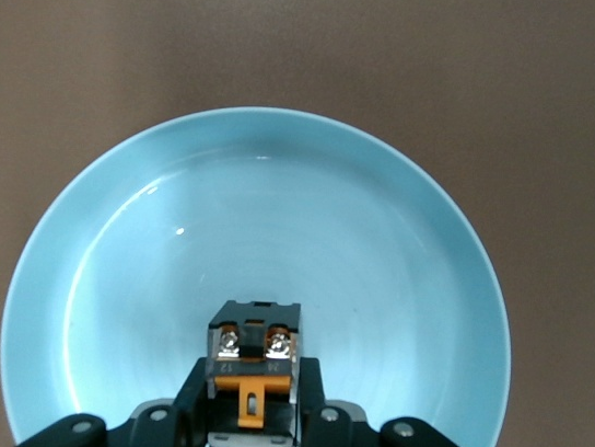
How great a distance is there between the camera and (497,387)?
0.516 feet

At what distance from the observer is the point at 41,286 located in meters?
0.156

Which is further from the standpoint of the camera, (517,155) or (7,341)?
(517,155)

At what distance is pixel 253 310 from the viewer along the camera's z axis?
14.7 centimetres

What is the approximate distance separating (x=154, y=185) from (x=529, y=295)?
15.7cm

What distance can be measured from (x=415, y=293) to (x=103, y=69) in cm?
15.2

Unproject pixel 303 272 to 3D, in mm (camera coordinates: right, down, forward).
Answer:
(2, 19, 166)

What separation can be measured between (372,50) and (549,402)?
0.162 m

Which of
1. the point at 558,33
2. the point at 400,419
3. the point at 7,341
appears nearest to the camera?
the point at 400,419

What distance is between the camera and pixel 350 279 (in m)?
0.167

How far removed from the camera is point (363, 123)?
171 millimetres

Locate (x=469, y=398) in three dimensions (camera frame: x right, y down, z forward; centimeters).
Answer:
(6.7, 6.8, 16.4)

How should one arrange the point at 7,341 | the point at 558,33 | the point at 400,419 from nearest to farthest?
the point at 400,419
the point at 7,341
the point at 558,33

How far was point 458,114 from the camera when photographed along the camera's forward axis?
0.564 feet

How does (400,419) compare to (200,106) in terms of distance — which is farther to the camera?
(200,106)

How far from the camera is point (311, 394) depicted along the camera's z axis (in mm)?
130

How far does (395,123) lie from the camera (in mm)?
171

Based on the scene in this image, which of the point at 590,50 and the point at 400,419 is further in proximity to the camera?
the point at 590,50

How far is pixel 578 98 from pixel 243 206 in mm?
139

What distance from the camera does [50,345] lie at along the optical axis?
16.0 centimetres

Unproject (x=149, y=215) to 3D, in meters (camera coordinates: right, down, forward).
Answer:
(-0.057, -0.003, 0.161)

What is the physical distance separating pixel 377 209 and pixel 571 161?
0.083 meters

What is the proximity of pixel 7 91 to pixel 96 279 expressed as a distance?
8.5 centimetres
